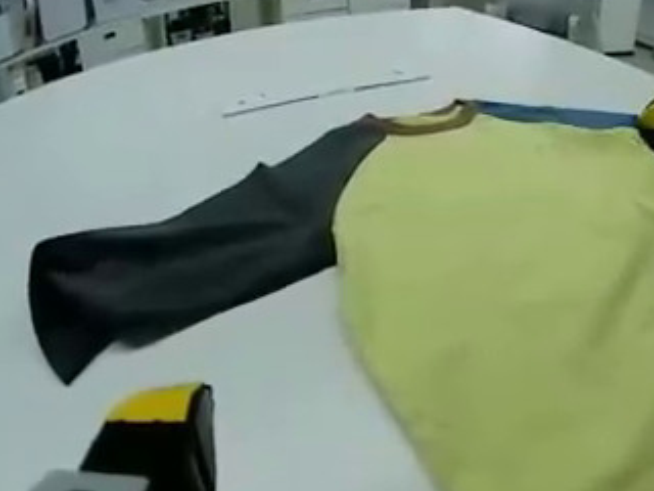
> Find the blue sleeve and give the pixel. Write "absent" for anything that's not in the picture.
(581, 117)
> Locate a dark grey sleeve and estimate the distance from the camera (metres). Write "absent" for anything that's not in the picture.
(170, 273), 0.287m
